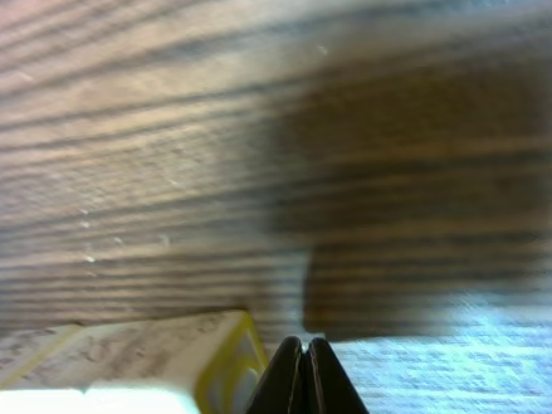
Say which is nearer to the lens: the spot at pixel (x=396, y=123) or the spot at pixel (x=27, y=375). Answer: Weighing the spot at pixel (x=396, y=123) against the spot at pixel (x=27, y=375) for camera distance, the nearer is the spot at pixel (x=396, y=123).
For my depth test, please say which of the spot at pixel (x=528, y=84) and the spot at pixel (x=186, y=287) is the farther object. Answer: Out of the spot at pixel (x=528, y=84) and the spot at pixel (x=186, y=287), the one further from the camera is the spot at pixel (x=186, y=287).
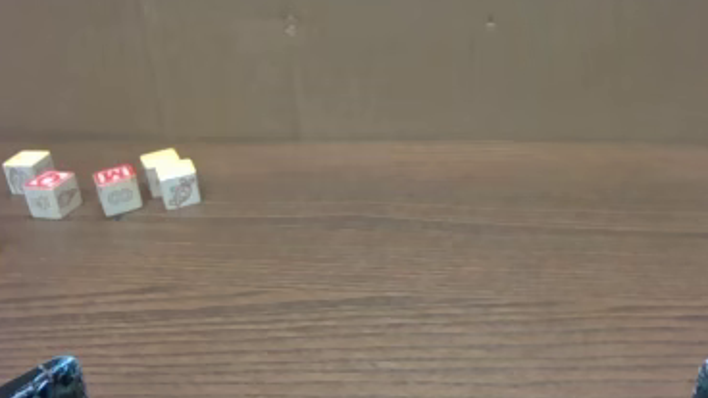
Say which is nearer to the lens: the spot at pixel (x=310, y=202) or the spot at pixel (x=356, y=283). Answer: Weighing the spot at pixel (x=310, y=202) against the spot at pixel (x=356, y=283) for camera distance, the nearer is the spot at pixel (x=356, y=283).
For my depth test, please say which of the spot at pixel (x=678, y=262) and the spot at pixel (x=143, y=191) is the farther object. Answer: Out of the spot at pixel (x=678, y=262) and the spot at pixel (x=143, y=191), the one further from the camera is the spot at pixel (x=143, y=191).
